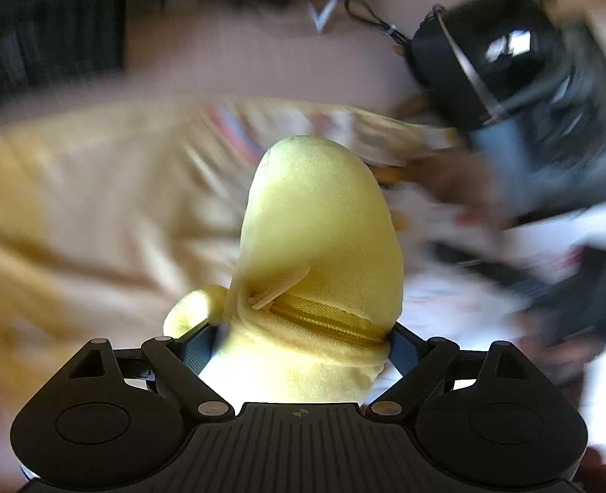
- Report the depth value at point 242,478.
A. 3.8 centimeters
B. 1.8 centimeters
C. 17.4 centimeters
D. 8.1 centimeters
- A.
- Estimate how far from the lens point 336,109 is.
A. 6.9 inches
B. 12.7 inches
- B.
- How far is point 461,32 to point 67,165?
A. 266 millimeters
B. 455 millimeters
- B.
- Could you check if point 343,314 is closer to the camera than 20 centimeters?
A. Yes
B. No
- A.
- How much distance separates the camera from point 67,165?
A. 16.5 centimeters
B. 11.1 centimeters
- A.
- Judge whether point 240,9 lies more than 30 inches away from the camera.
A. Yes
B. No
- B.
